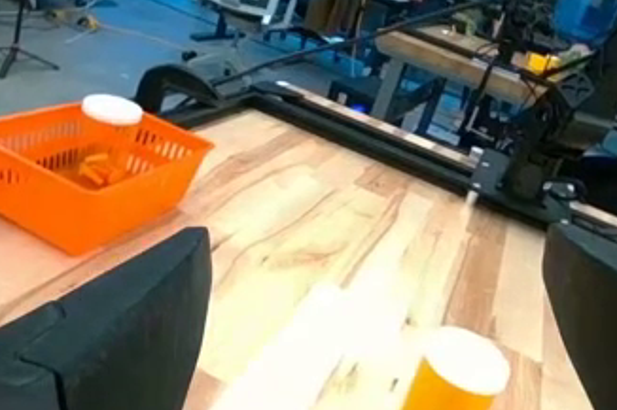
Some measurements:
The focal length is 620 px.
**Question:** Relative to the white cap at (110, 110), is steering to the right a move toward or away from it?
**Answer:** Away from.

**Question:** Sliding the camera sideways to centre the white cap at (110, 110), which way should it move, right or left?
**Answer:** Left.

